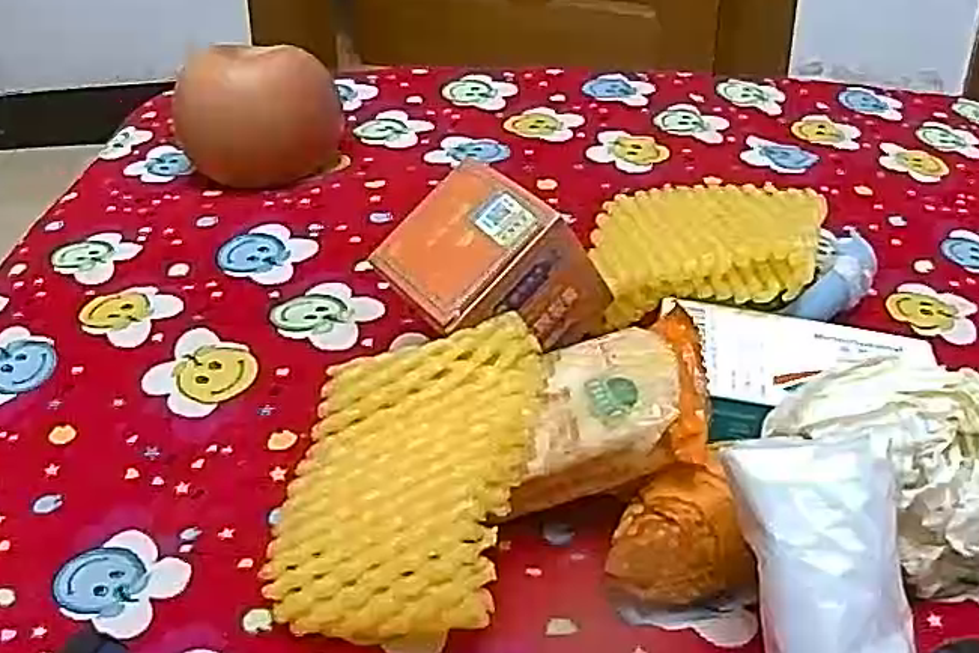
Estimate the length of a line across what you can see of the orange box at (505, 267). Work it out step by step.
Real size ≈ 4.4 cm
Opposite edges: (440, 333), (558, 214)
Size in pixels = √((558 - 440)² + (333 - 214)²) = 168 px
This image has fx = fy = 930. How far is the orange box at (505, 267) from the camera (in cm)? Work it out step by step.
Distance from the camera = focal length × real size / size in pixels = 930 × 4.4 / 168 = 24.4 cm
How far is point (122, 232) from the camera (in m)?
0.356
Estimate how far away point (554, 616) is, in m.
0.217
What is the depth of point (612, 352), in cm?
23.2
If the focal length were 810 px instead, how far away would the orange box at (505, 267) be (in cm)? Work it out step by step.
Distance from the camera = focal length × real size / size in pixels = 810 × 4.4 / 168 = 21.2 cm
